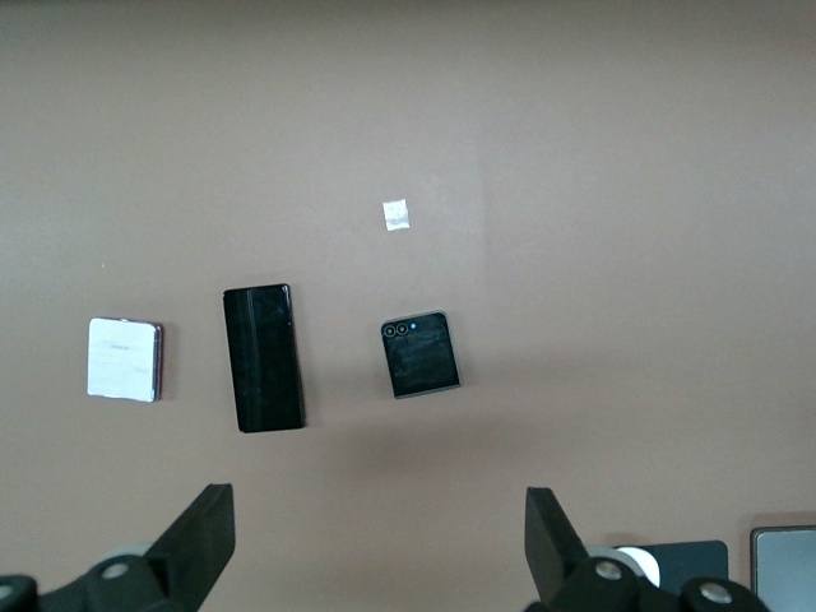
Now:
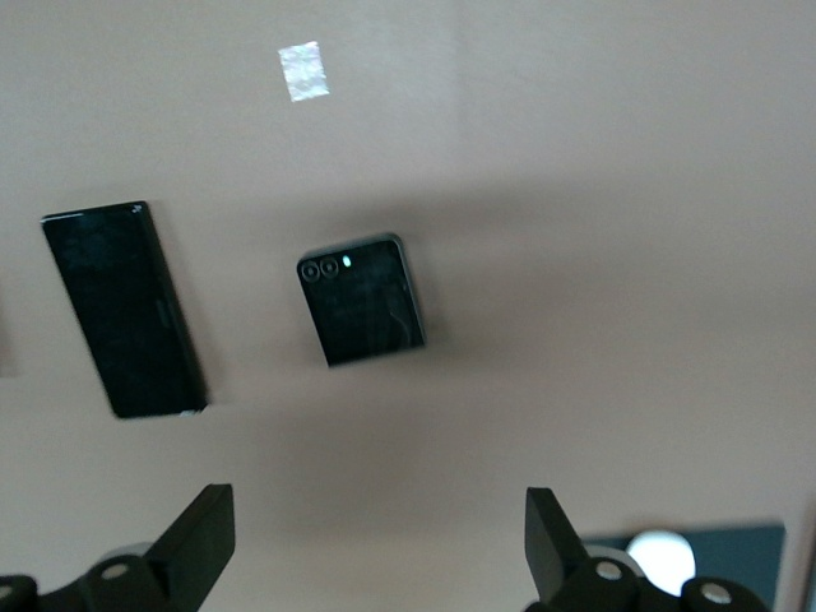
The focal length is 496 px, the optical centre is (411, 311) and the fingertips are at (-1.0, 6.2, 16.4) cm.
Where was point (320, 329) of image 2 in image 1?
[392, 370]
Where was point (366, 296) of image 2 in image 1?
[424, 349]
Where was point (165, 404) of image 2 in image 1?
[277, 423]
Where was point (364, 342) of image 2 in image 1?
[420, 380]
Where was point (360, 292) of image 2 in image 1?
[420, 346]
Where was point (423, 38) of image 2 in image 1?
[467, 201]
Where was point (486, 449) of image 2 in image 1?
[497, 470]
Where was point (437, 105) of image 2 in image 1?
[473, 236]
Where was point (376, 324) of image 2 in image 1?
[429, 368]
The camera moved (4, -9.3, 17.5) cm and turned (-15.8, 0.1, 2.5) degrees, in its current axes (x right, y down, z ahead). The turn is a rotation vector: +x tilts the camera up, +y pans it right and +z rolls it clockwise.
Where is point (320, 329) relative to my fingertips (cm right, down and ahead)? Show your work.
In image 1: (392, 370)
Lens distortion: small
Without the rotation = (392, 370) rotated by (15.8, -0.1, -2.5) degrees = (391, 233)
Shift in y = 233 - 329 = -96 px
Pixels from centre = 233 - 311 = -78 px
Depth = (focal length * move down - pixels from centre * move ahead) / shift = (496 * (-9.3) - (-78) * 17.5) / (-96) = (-4612.8 - (-1365)) / (-96) = -3247.8 / (-96) = 33.8 cm
Right of the camera = (x - centre x) * depth / focal length = (320 - 411) * 33.8 / 496 = -6.2 cm
Down from the camera = (y - centre y) * depth / focal length = (329 - 311) * 33.8 / 496 = 1.2 cm
From the fingertips = (right, down, depth) - fingertips = (-6.2, 1.2, 33.8) - (-1.0, 6.2, 16.4) = (-5.2, -5.0, 17.4) cm
Is that point where the fingertips would close? no
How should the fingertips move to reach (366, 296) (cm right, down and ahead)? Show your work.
In image 1: (424, 349)
Lens distortion: small
Without the rotation = (424, 349) rotated by (15.8, -0.1, -2.5) degrees = (422, 210)
Shift in y = 210 - 296 = -86 px
Pixels from centre = 210 - 311 = -101 px
Depth = (focal length * move down - pixels from centre * move ahead) / shift = (496 * (-9.3) - (-101) * 17.5) / (-86) = (-4612.8 - (-1767.5)) / (-86) = -2845.3 / (-86) = 33.1 cm
Right of the camera = (x - centre x) * depth / focal length = (366 - 411) * 33.1 / 496 = -3.0 cm
Down from the camera = (y - centre y) * depth / focal length = (296 - 311) * 33.1 / 496 = -1.0 cm
From the fingertips = (right, down, depth) - fingertips = (-3.0, -1.0, 33.1) - (-1.0, 6.2, 16.4) = (-2.0, -7.2, 16.7) cm
Is that point where the fingertips would close? no
